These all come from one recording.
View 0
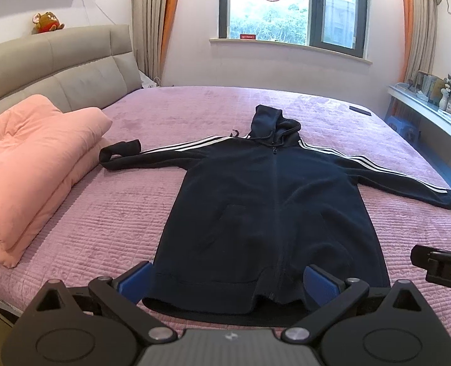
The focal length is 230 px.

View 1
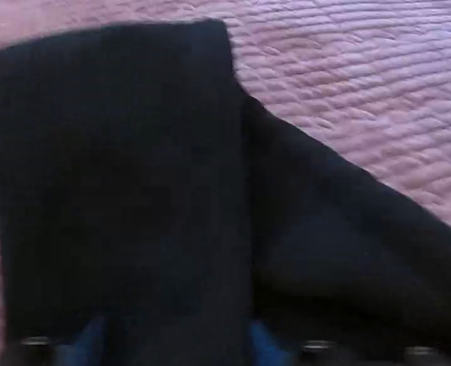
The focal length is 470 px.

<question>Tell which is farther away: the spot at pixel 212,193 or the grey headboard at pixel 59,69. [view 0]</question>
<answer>grey headboard at pixel 59,69</answer>
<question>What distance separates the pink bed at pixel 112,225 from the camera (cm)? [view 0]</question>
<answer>51.2</answer>
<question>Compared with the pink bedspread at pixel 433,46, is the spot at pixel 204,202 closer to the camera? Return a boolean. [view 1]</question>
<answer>true</answer>
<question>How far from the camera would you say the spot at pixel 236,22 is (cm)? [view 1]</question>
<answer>30.1</answer>
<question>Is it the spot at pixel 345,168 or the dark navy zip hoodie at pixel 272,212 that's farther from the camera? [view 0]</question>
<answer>spot at pixel 345,168</answer>
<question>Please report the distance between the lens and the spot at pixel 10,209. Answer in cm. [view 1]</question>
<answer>14.7</answer>
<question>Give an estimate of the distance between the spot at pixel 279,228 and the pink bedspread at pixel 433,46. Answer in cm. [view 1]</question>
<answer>23.3</answer>
